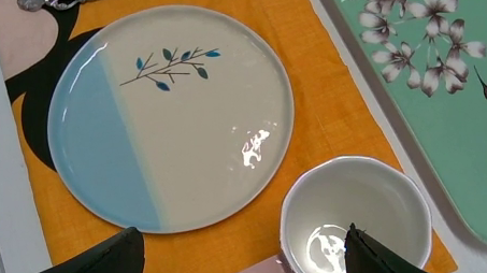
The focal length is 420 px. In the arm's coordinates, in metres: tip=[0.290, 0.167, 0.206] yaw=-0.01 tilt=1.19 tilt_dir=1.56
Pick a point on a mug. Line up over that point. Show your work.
Mug: pixel (358, 190)
Going straight down, the gripper lands at: (251, 271)
Offset right in the picture ≈ 0.064 m
Offset up in the picture ≈ 0.051 m
Picture right, in the arm's axes = (cos(yaw), sin(yaw)) = (cos(-0.01), sin(-0.01)) = (1.000, -0.010)
Picture up, in the arm's axes = (-sin(yaw), cos(yaw)) = (0.010, 1.000)
Move = offset right × picture right + offset up × picture up = 0.064 × (1.000, -0.010) + 0.051 × (0.010, 1.000) = (0.065, 0.050) m
Target = tip + move = (0.290, 0.167) + (0.065, 0.050) = (0.355, 0.217) m
Distance to move = √(0.065² + 0.050²) = 0.082 m
Lined up before moving (within 0.02 m)? 0.082 ≥ 0.02, so no
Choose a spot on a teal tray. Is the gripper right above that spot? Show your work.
Teal tray: pixel (429, 32)
Going straight down, the gripper lands at: (251, 271)
Offset right in the picture ≈ 0.158 m
Offset up in the picture ≈ 0.228 m
Picture right, in the arm's axes = (cos(yaw), sin(yaw)) = (cos(-0.01), sin(-0.01)) = (1.000, -0.010)
Picture up, in the arm's axes = (-sin(yaw), cos(yaw)) = (0.010, 1.000)
Move = offset right × picture right + offset up × picture up = 0.158 × (1.000, -0.010) + 0.228 × (0.010, 1.000) = (0.160, 0.226) m
Target = tip + move = (0.290, 0.167) + (0.160, 0.226) = (0.450, 0.393) m
Distance to move = √(0.160² + 0.226²) = 0.277 m
Lined up (within 0.02 m)? 0.277 ≥ 0.02, so no
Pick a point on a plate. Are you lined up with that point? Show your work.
Plate: pixel (171, 113)
Going straight down, the gripper lands at: (251, 271)
Offset right in the picture ≈ -0.073 m
Offset up in the picture ≈ 0.144 m
Picture right, in the arm's axes = (cos(yaw), sin(yaw)) = (cos(-0.01), sin(-0.01)) = (1.000, -0.010)
Picture up, in the arm's axes = (-sin(yaw), cos(yaw)) = (0.010, 1.000)
Move = offset right × picture right + offset up × picture up = -0.073 × (1.000, -0.010) + 0.144 × (0.010, 1.000) = (-0.072, 0.145) m
Target = tip + move = (0.290, 0.167) + (-0.072, 0.145) = (0.218, 0.312) m
Distance to move = √((-0.072)² + 0.145²) = 0.162 m
Lined up (within 0.02 m)? 0.162 ≥ 0.02, so no
